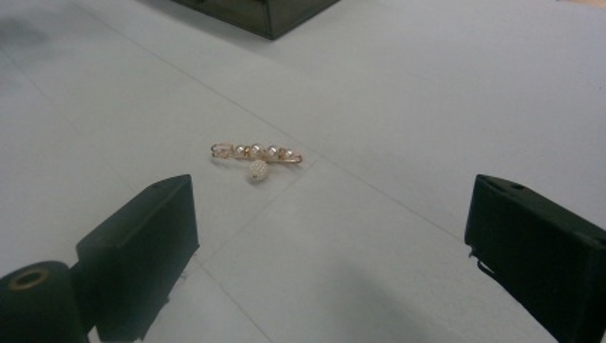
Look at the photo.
* **closer to camera (the brooch at (256, 156) vs the surface at (515, 220)):** surface at (515, 220)
* **depth to the surface at (366, 319) (meters):** 0.133
* **farther item, the surface at (418, 256) vs the surface at (510, 276):** surface at (418, 256)
* **the surface at (236, 233) depth value (meters):** 0.163
* **the surface at (539, 212) distance from viewpoint (meters):** 0.068
* **the surface at (32, 157) range from camera (meters):** 0.210
* **the brooch at (256, 156) → the surface at (32, 157) length (meters):** 0.158
